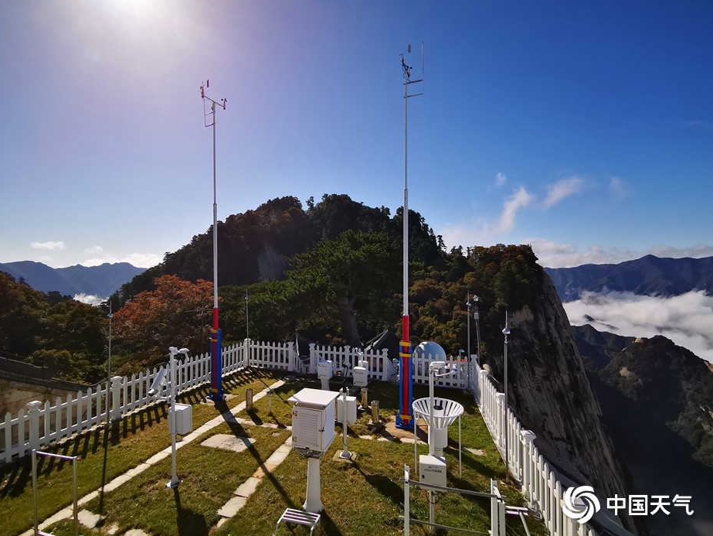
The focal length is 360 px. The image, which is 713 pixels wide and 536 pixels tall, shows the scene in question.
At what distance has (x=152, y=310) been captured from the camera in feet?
70.2

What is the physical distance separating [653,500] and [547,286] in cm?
3845

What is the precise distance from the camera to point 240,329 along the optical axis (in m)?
23.5

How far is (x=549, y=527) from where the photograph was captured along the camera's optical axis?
491cm

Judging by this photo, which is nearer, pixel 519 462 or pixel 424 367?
pixel 519 462

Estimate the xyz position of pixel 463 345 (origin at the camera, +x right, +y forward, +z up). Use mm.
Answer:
(8875, 29993, -6479)

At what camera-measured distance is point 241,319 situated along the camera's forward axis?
22.8 meters

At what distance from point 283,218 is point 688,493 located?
65831mm

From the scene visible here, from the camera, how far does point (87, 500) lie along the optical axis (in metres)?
5.41

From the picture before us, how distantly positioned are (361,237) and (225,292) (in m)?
15.2

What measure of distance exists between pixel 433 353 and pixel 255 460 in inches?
288

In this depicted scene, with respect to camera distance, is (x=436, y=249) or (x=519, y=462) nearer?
(x=519, y=462)

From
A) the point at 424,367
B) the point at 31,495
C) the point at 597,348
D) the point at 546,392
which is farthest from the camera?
the point at 597,348

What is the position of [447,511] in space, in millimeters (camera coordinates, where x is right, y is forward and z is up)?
(1365, 5370, -3665)

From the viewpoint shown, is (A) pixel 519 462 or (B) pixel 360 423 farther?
(B) pixel 360 423

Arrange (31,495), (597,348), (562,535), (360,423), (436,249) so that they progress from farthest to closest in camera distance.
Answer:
(597,348) → (436,249) → (360,423) → (31,495) → (562,535)

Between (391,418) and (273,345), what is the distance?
6.53m

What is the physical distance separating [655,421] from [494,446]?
63.1 meters

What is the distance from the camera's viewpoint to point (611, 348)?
75647 millimetres

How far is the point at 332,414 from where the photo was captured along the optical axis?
17.3 feet

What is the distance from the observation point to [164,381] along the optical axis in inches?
404

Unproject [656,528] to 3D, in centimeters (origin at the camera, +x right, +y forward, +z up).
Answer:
(3224, 3898, -2801)

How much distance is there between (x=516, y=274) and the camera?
3767 centimetres
